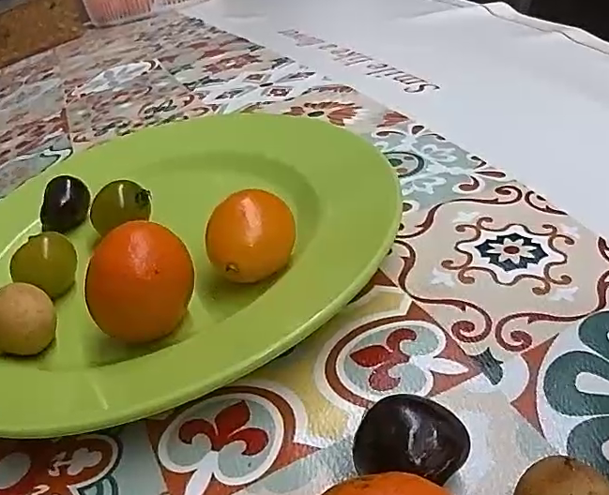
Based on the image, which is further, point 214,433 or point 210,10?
point 210,10

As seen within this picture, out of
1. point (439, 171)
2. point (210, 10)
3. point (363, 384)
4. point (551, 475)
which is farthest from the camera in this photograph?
point (210, 10)

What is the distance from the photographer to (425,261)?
0.222 meters

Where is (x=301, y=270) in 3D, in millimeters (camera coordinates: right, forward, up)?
(-1, 203, -8)

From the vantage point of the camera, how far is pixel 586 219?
236 mm

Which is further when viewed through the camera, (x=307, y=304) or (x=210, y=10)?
(x=210, y=10)

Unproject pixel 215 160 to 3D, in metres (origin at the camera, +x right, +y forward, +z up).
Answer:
(-0.047, 0.301, 0.047)

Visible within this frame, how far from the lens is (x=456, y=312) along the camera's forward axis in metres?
0.193

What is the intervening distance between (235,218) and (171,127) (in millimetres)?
147

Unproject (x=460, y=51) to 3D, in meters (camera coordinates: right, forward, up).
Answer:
(0.128, 0.471, 0.176)

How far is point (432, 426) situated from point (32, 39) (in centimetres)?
96.4

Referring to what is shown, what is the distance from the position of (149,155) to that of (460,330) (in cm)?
20.3

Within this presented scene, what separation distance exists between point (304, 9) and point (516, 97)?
1.386ft

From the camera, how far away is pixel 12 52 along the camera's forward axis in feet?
2.791

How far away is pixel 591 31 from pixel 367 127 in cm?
234.7

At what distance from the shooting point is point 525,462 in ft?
0.460

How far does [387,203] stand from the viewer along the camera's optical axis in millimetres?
219

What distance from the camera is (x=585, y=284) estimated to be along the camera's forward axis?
0.199m

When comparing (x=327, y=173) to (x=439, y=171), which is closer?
(x=327, y=173)

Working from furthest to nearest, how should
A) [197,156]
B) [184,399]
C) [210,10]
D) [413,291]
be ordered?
[210,10], [197,156], [413,291], [184,399]

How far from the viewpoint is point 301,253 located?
8.48 inches

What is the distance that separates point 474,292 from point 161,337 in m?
0.110

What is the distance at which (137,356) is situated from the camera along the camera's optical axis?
19.0cm
